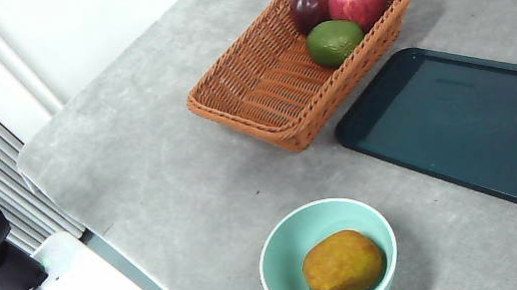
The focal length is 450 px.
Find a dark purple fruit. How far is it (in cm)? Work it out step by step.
Pixel: (308, 5)
Edge pixels: (290, 8), (327, 8)
Apparent size = 327 - 290 = 37 px
Actual size ≈ 5.1 cm
Distance = focal length * actual size / apparent size = 450 * 5.1 / 37 = 62.0 cm
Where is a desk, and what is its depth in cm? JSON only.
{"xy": [190, 195], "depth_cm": 56.9}
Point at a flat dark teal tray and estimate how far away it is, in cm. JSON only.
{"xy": [468, 125], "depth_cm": 47.0}
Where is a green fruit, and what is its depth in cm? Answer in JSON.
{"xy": [335, 42], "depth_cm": 54.3}
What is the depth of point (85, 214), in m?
0.623
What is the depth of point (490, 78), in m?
0.492
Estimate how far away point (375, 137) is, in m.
0.507
